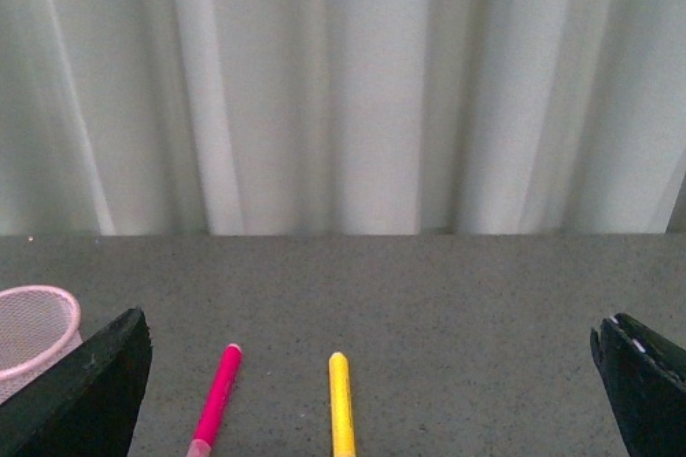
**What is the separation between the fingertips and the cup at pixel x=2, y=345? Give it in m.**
around 0.370 metres

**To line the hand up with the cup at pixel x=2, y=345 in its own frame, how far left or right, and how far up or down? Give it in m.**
left: 0.232 metres, then down: 0.205 metres

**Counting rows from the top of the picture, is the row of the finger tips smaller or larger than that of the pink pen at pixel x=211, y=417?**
smaller

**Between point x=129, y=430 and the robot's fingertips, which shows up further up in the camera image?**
the robot's fingertips

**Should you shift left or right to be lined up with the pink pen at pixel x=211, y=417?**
left

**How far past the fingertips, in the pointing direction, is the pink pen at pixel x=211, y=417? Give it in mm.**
around 196 millimetres

